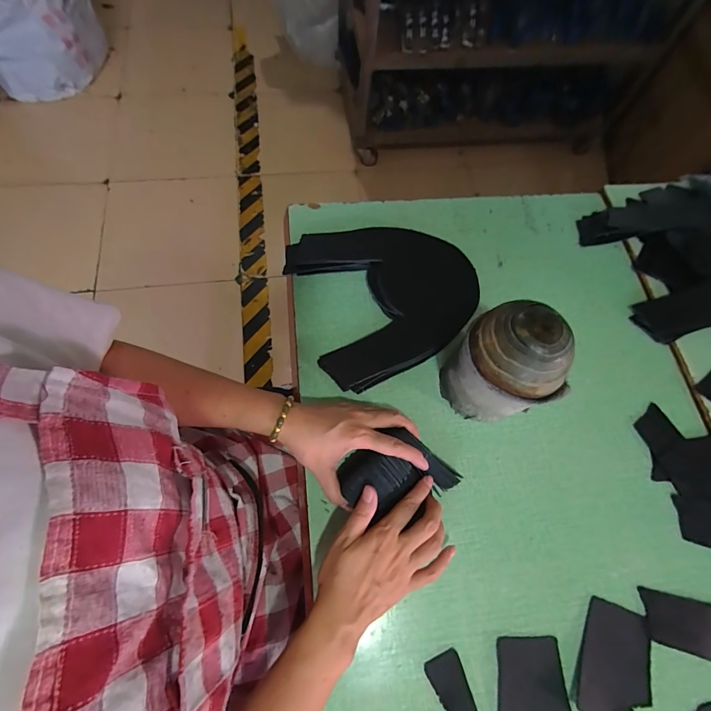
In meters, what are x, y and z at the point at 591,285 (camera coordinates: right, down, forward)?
(0.354, -0.105, 0.542)

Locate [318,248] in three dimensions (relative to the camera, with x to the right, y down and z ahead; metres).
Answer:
(-0.054, -0.156, 0.526)

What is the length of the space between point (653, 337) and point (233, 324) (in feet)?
3.781

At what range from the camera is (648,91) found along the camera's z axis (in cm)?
130.8

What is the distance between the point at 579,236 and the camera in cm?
57.3

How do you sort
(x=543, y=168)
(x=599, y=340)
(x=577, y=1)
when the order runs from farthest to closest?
1. (x=543, y=168)
2. (x=577, y=1)
3. (x=599, y=340)

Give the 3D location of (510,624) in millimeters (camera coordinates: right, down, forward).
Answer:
(164, 285, 383)

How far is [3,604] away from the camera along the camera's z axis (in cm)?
15.2

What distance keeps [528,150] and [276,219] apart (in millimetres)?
1129

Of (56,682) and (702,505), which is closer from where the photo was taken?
(56,682)

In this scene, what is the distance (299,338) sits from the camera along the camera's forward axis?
0.488 m

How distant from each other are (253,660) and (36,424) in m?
0.338

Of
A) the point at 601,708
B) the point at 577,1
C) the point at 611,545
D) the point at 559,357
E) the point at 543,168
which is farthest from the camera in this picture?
the point at 543,168

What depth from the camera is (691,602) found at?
39.8 cm

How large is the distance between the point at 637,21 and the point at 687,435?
1495 mm

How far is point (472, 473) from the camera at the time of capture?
17.25 inches

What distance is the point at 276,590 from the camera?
412mm

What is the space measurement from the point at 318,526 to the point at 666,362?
20.28 inches

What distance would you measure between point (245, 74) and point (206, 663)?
2170 millimetres

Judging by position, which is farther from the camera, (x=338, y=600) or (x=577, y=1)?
(x=577, y=1)

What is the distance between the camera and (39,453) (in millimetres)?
180

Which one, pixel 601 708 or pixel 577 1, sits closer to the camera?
pixel 601 708

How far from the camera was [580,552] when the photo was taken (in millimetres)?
413
